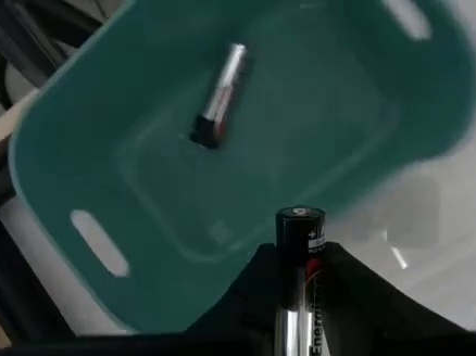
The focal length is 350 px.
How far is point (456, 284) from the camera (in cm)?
16.9
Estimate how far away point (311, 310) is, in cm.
9.4
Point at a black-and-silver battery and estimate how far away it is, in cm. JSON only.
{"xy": [208, 134], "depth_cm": 16.8}
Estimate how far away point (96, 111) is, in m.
0.15
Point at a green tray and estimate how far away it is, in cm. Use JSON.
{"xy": [358, 92], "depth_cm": 16.4}
